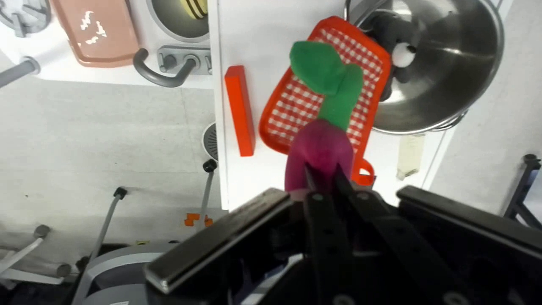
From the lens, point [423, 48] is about 26cm away.
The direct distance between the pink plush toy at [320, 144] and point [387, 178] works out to 22cm.
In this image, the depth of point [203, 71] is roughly 69cm.
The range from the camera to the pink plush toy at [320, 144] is 16cm.
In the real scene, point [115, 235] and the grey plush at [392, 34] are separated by 195cm, point to point.
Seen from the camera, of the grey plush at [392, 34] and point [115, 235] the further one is point [115, 235].
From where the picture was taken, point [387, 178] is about 36cm away.
